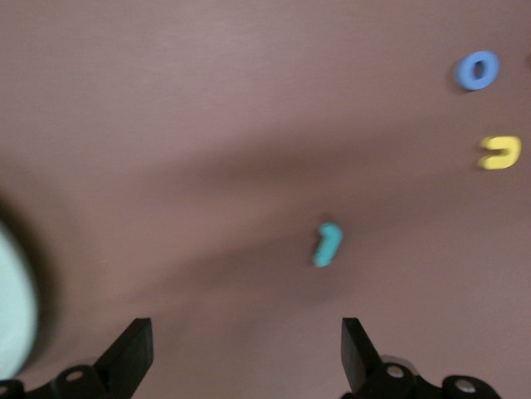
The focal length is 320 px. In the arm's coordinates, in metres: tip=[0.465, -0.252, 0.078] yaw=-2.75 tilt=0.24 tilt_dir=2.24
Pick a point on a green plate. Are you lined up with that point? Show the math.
Green plate: at (12, 307)
Where the gripper would land: (246, 250)
Gap right in the picture ≈ -0.170 m
Gap up in the picture ≈ -0.030 m
Picture right, in the arm's axes = (cos(yaw), sin(yaw)) = (cos(-2.75), sin(-2.75)) = (-0.924, -0.382)
Picture up, in the arm's axes = (-sin(yaw), cos(yaw)) = (0.382, -0.924)
Move = gap right × picture right + gap up × picture up = -0.170 × (-0.924, -0.382) + (-0.030) × (0.382, -0.924) = (0.146, 0.093) m
New position = tip + move = (0.465, -0.252) + (0.146, 0.093) = (0.611, -0.159) m
Length of the move = √(0.146² + 0.093²) = 0.173 m
Lined up (within 0.02 m)? 0.173 ≥ 0.02, so no
